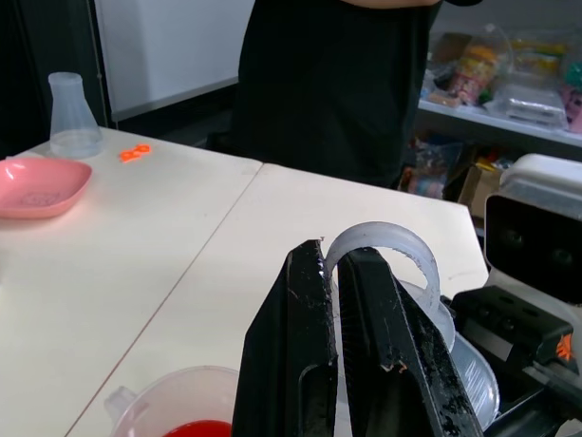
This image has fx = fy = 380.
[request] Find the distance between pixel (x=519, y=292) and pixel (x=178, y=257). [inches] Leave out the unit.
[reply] 15.2
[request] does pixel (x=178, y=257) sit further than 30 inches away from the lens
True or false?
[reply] false
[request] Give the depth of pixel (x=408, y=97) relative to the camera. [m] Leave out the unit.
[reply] 0.748
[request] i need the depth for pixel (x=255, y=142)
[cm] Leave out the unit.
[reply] 79.3
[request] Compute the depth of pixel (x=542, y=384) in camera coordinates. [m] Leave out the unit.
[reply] 0.146
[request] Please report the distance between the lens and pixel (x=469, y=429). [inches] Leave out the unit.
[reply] 2.2
